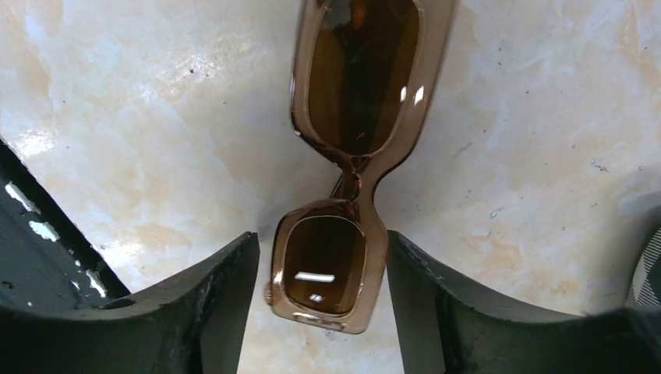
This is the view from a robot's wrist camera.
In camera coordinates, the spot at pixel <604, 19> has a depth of 129 mm.
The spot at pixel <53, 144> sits 129 mm from the camera.
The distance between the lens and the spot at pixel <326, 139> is 117 mm.
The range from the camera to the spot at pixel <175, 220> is 148 mm.
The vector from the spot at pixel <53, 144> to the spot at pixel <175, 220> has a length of 54 mm.
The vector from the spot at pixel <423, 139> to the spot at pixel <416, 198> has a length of 28 mm.
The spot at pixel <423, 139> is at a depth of 143 mm.
